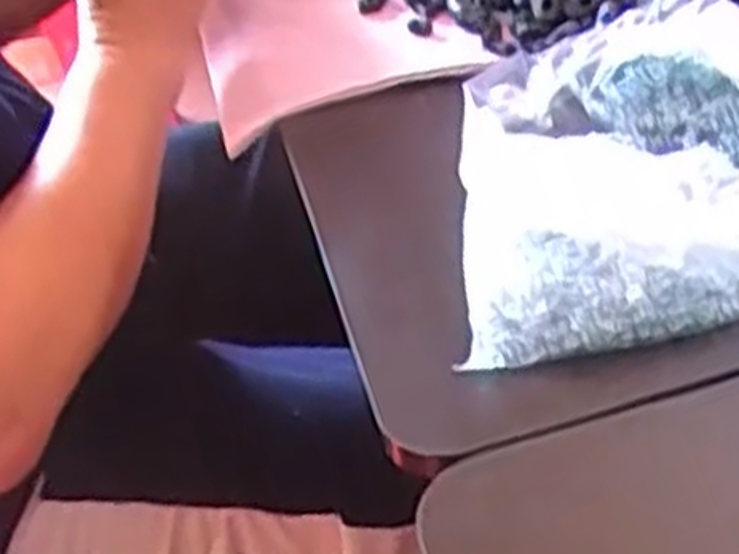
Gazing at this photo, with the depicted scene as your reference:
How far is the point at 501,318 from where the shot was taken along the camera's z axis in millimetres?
524

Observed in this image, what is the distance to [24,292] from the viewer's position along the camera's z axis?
58.2cm

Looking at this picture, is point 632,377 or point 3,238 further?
point 3,238

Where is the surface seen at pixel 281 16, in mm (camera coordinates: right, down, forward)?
(-55, -163, 783)

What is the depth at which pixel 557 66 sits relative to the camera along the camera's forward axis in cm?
64.2

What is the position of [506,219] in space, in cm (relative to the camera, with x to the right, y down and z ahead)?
(6.2, -2.6, 55.9)

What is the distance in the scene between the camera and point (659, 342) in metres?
0.516

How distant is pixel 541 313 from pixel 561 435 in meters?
0.056

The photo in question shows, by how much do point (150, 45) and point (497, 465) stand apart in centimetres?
37.4

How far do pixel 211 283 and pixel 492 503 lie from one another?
47.4 cm

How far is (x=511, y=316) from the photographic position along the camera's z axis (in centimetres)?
52.3

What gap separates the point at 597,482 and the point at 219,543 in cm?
31.9

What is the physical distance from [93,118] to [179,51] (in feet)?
0.276

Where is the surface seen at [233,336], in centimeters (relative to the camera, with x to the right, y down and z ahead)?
(-9.5, 4.2, 89.8)

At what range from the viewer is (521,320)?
520 mm

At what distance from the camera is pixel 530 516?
0.464m

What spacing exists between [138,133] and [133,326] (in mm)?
261

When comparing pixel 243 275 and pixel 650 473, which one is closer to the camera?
pixel 650 473

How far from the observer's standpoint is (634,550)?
0.439 metres

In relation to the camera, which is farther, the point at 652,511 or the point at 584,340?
the point at 584,340

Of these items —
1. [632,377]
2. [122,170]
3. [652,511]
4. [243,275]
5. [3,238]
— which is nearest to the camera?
[652,511]

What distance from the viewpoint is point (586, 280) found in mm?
522

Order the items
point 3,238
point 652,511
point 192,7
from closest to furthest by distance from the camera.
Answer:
point 652,511 → point 3,238 → point 192,7
